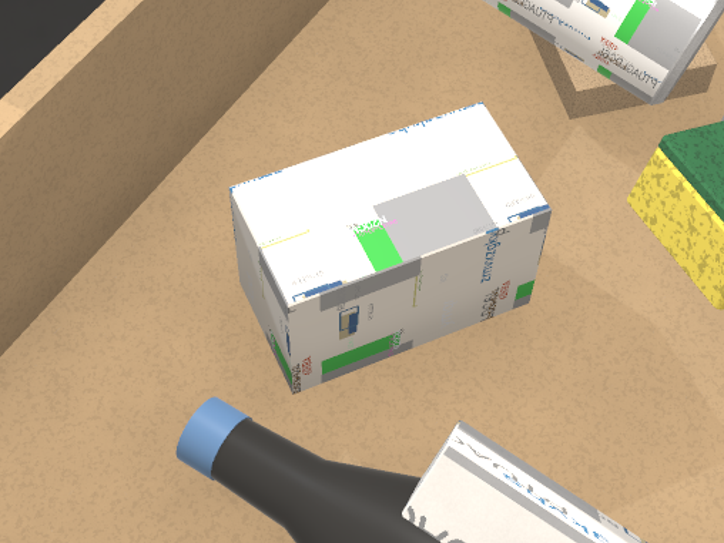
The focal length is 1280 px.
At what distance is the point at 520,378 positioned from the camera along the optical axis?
22.81 inches

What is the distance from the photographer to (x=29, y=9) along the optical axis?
6.560 feet

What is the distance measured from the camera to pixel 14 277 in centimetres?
55.9

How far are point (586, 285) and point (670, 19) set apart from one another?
0.13m

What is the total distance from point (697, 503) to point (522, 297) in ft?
0.40

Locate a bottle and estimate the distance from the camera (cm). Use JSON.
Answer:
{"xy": [357, 532], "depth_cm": 48.0}

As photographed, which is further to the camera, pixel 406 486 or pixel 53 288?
pixel 53 288

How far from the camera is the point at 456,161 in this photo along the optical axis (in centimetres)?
55.0

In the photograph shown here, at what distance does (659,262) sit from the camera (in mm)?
615

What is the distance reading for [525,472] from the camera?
0.44 metres

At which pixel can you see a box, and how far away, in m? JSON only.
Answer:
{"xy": [543, 540], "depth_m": 0.392}

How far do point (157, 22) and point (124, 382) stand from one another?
0.16 meters

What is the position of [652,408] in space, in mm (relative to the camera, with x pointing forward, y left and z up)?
(572, -131, -62)

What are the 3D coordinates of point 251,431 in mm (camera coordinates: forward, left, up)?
(515, 45, -64)

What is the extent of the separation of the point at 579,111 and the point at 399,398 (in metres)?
0.19

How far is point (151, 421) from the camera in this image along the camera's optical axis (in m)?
0.56

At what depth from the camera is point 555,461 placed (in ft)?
1.83
